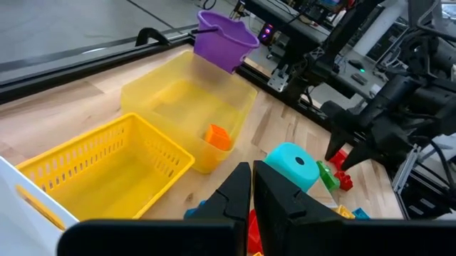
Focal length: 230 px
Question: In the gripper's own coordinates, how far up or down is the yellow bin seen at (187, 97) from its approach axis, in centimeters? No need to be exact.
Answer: down by 5 cm

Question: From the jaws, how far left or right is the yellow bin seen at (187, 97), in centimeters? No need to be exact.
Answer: left by 11 cm

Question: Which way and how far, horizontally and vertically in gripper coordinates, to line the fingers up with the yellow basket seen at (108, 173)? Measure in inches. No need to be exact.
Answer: left by 7 in, then down by 4 in

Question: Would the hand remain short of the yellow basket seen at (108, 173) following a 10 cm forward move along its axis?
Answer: yes

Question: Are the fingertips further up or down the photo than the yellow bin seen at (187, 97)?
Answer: down

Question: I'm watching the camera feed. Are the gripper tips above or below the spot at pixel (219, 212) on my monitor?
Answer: above

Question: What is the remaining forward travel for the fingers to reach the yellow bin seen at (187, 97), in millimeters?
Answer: 409 mm

